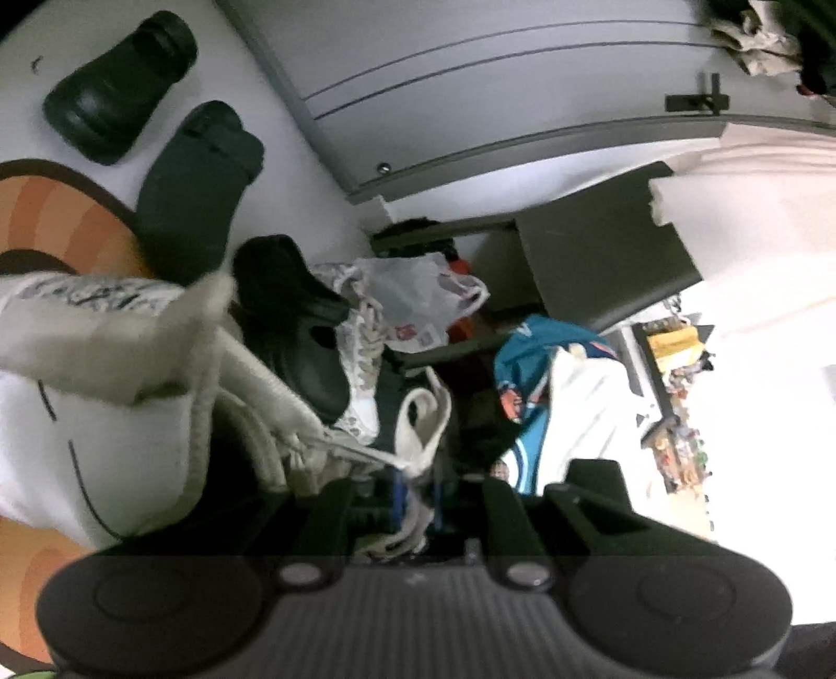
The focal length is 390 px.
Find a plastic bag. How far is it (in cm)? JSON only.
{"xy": [422, 295], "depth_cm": 76.0}
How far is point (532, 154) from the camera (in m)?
0.752
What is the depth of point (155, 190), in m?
0.266
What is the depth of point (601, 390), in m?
0.553
